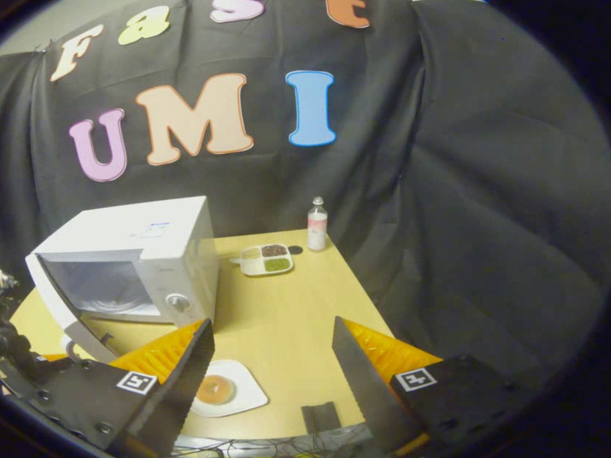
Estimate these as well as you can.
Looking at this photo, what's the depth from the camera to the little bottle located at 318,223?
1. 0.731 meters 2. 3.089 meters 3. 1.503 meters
1
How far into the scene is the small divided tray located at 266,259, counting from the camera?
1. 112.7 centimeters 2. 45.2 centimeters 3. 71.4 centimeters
3
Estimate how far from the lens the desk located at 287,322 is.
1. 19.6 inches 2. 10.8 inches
1
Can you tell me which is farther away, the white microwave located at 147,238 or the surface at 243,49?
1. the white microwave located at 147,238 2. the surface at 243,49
2
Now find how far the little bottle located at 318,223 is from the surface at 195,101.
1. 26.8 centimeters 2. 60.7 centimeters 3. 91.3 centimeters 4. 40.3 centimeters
2
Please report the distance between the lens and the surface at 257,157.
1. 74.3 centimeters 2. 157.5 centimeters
1
